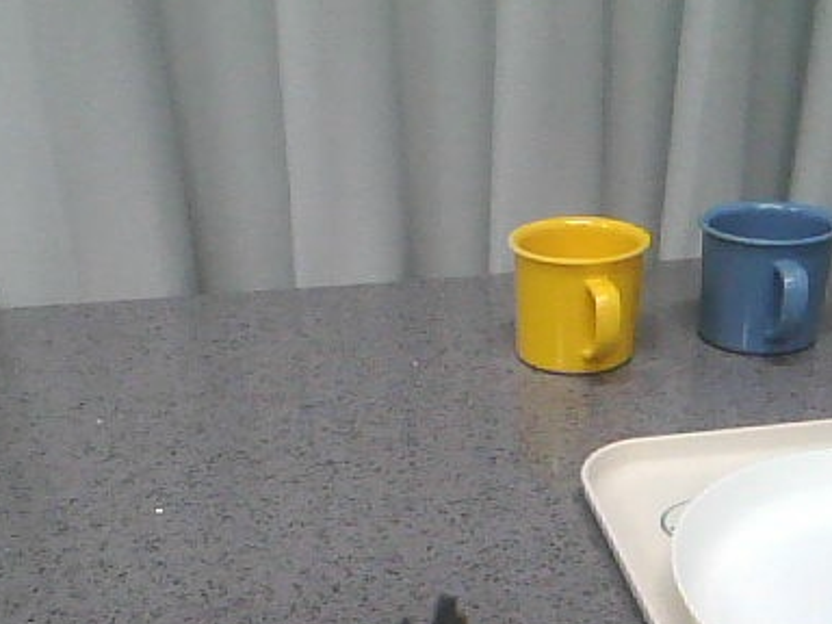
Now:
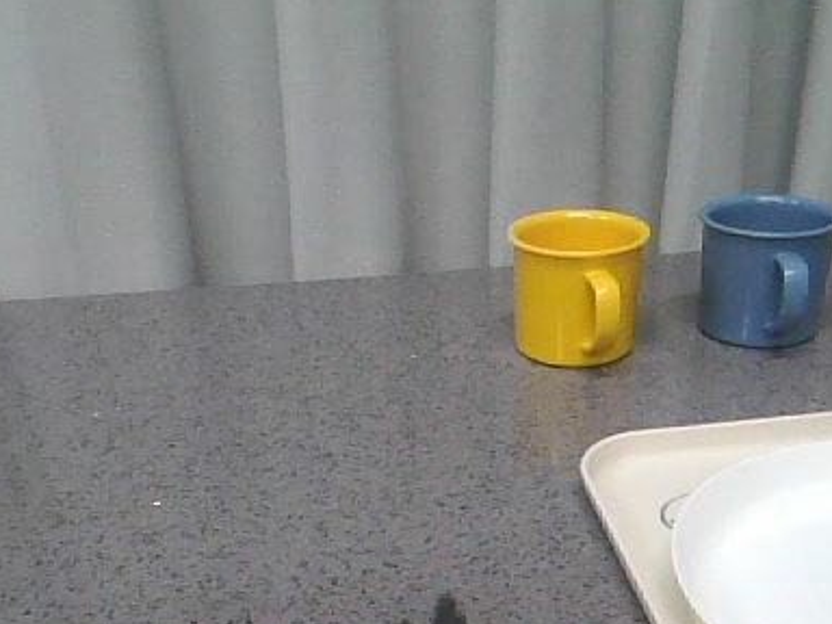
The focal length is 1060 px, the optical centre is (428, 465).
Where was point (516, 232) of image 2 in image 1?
[517, 240]
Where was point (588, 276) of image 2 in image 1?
[588, 283]
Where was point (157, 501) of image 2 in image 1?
[159, 508]
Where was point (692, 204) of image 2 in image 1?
[692, 211]
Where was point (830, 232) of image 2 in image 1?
[830, 239]
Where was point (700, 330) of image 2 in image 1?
[701, 337]
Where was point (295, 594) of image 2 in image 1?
[297, 602]
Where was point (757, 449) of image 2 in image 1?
[757, 456]
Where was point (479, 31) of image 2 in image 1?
[480, 39]
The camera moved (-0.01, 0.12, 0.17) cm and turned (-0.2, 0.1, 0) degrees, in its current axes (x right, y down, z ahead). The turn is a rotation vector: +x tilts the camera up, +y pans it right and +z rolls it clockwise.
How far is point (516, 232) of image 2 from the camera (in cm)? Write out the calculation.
Match in image 1: (517, 240)
Lens distortion: small
With the camera's turn undone = (517, 240) rotated by (0.2, -0.1, 0) degrees = (515, 236)
Shift in y = 236 − 232 = 4 px, too small to triangulate
Depth by eye ≈ 59.5 cm
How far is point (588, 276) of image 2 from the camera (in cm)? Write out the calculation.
Match in image 1: (588, 283)
Lens distortion: small
With the camera's turn undone = (588, 283) rotated by (0.2, -0.1, 0) degrees = (586, 279)
Shift in y = 279 − 276 = 3 px, too small to triangulate
Depth by eye ≈ 56.2 cm
